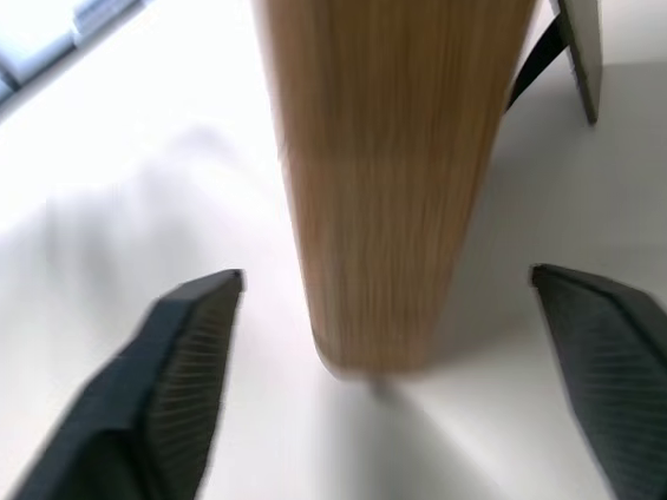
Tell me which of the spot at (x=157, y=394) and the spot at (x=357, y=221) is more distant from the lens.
the spot at (x=357, y=221)

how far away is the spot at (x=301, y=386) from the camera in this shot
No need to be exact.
5 inches

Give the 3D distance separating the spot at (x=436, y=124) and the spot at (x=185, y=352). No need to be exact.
2 inches

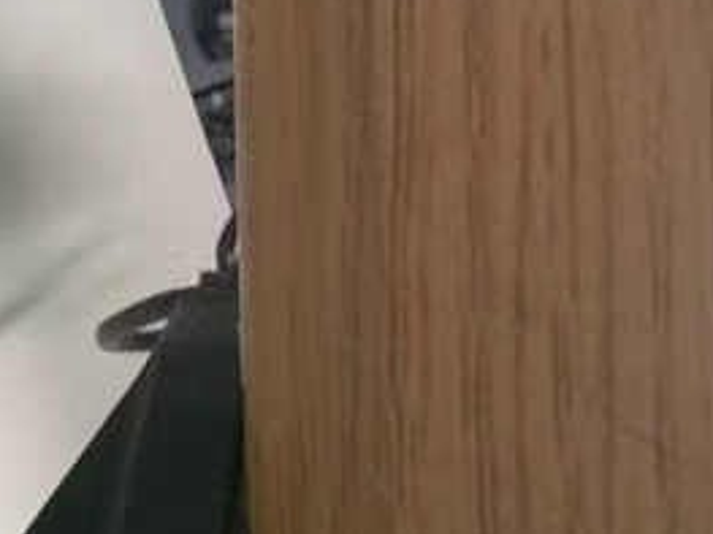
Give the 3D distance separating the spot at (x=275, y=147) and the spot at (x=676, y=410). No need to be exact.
1 inch

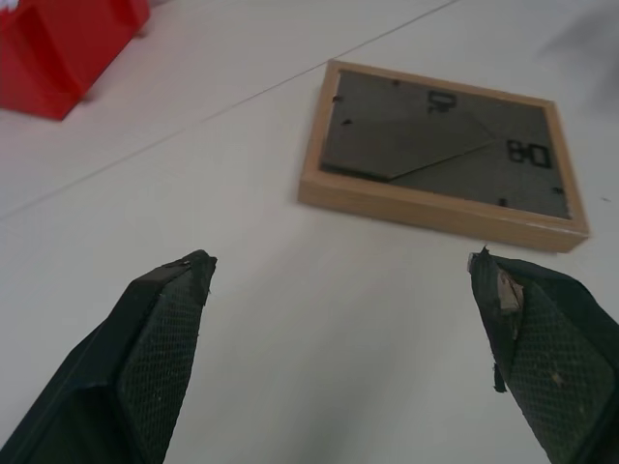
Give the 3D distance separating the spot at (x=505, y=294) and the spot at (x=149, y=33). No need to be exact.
13 inches

